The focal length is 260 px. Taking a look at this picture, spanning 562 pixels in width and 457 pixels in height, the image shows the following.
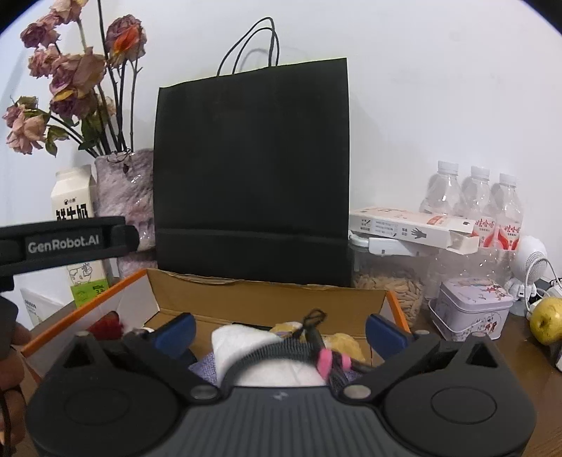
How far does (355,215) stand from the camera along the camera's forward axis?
0.30m

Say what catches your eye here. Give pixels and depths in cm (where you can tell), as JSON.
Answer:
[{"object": "pink tag", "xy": [325, 360]}, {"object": "yellow-green fruit", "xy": [548, 323]}, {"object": "small tin", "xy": [470, 305], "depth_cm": 25.2}, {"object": "long white carton", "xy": [414, 229], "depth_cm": 25.3}, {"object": "bag", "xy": [253, 176], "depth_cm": 28.3}, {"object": "white figurine", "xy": [530, 270]}]

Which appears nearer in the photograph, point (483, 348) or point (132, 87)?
point (483, 348)

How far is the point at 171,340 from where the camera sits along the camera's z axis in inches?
3.92

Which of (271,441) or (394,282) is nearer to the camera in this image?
(271,441)

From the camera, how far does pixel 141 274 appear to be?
1.069 ft

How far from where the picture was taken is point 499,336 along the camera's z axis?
0.855 feet

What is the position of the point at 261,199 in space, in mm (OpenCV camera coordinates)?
(-23, -61, 289)

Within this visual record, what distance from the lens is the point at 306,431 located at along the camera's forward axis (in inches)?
1.69

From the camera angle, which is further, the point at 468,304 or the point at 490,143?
the point at 490,143

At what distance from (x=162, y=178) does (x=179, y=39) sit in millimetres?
296

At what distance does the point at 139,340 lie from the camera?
3.04 inches

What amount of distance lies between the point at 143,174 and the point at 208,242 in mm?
138

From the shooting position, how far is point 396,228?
267 mm

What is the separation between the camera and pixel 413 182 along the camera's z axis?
0.35 meters

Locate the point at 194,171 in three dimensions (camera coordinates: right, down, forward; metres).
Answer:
(-0.107, -0.100, 0.297)

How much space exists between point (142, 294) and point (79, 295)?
0.14 m

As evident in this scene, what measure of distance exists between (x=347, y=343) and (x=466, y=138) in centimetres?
36.6
